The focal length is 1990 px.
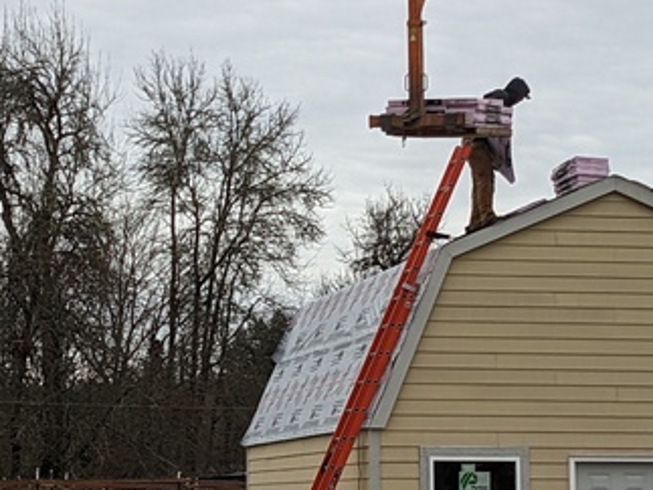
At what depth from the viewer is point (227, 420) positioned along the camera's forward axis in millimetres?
39149

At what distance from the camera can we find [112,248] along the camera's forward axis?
39128 millimetres

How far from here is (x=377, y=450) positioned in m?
16.7

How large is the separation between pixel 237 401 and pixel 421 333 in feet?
74.8

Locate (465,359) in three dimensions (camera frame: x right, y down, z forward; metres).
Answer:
(1.18, 0.97, 17.10)

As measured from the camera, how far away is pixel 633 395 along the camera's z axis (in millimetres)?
17412

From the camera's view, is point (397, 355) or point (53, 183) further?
point (53, 183)

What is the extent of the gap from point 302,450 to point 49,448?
19.9 meters

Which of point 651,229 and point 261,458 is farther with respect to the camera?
point 261,458

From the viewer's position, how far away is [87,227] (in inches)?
1514

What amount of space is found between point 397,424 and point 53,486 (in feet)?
37.6

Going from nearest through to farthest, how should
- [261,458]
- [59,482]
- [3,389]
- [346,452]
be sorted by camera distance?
[346,452] → [261,458] → [59,482] → [3,389]

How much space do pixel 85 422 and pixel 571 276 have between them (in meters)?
22.3

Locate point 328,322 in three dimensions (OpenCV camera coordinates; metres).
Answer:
(0.02, 0.80, 20.49)

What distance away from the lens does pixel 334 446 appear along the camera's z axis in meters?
16.5

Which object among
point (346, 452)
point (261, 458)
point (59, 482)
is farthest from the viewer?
point (59, 482)

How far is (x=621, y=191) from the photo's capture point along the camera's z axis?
1753cm

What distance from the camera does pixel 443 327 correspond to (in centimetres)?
1706

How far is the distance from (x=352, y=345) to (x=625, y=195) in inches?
116

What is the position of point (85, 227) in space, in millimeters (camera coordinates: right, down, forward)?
(-4652, -329, 38434)

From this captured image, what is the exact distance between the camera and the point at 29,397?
38544mm

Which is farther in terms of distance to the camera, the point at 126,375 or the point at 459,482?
the point at 126,375

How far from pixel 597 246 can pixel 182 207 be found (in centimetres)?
2316
